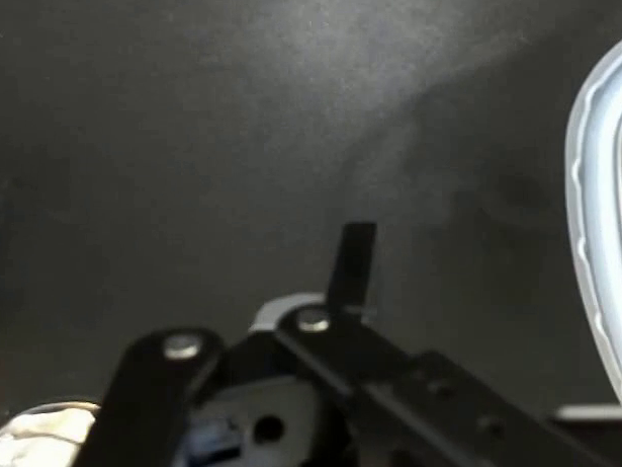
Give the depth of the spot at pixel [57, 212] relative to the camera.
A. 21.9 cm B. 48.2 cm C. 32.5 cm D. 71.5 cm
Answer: C
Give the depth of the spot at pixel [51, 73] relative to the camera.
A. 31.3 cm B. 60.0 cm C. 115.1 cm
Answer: A
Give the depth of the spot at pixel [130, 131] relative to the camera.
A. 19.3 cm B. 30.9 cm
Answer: B
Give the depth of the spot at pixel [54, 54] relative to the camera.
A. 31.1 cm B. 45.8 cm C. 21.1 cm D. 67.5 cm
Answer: A
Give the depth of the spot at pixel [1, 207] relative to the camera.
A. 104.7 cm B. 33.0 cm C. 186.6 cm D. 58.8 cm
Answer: B
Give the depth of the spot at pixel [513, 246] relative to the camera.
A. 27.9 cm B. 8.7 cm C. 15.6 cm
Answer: A
